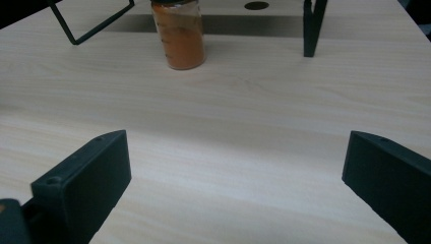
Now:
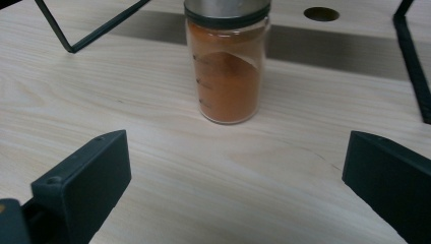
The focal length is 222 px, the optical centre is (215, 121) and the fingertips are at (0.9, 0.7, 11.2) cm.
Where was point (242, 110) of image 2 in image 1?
[192, 58]
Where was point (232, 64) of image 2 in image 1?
[181, 26]
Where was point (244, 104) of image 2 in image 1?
[192, 53]
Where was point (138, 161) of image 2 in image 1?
[129, 93]
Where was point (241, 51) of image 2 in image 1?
[185, 17]
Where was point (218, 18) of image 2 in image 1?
out of view
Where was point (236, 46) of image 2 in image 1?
[181, 14]
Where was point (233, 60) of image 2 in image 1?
[181, 23]
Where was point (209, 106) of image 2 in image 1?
[171, 56]
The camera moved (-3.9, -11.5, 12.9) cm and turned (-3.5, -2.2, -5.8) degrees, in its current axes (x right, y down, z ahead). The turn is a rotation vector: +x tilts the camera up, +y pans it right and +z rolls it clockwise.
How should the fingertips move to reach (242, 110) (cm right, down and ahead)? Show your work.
Match in image 1: (192, 58)
Lens distortion: small
With the camera's turn undone = (192, 58) rotated by (3.5, 2.2, 5.8) degrees = (207, 42)
Shift in y = 42 - 110 = -68 px
Pixels from centre = 42 - 121 = -79 px
Depth = (focal length * move down - pixels from centre * move ahead) / shift = (222 * (-11.5) - (-79) * 12.9) / (-68) = (-2553 - (-1019.1)) / (-68) = -1533.9 / (-68) = 22.6 cm
Right of the camera = (x - centre x) * depth / focal length = (242 - 215) * 22.6 / 222 = 2.7 cm
Down from the camera = (y - centre y) * depth / focal length = (110 - 121) * 22.6 / 222 = -1.1 cm
Offset = (right, down, depth) - fingertips = (2.7, -1.1, 22.6) - (0.9, 0.7, 11.2) = (1.8, -1.8, 11.4) cm
Between the fingers? no
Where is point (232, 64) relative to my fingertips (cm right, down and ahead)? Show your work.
Match in image 1: (181, 26)
Lens distortion: small
With the camera's turn undone = (181, 26) rotated by (3.5, 2.2, 5.8) degrees = (199, 7)
Shift in y = 7 - 64 = -57 px
Pixels from centre = 7 - 121 = -114 px
Depth = (focal length * move down - pixels from centre * move ahead) / shift = (222 * (-11.5) - (-114) * 12.9) / (-57) = (-2553 - (-1470.6)) / (-57) = -1082.4 / (-57) = 19.0 cm
Right of the camera = (x - centre x) * depth / focal length = (232 - 215) * 19.0 / 222 = 1.5 cm
Down from the camera = (y - centre y) * depth / focal length = (64 - 121) * 19.0 / 222 = -4.9 cm
Offset = (right, down, depth) - fingertips = (1.5, -4.9, 19.0) - (0.9, 0.7, 11.2) = (0.6, -5.6, 7.8) cm
Between the fingers? no
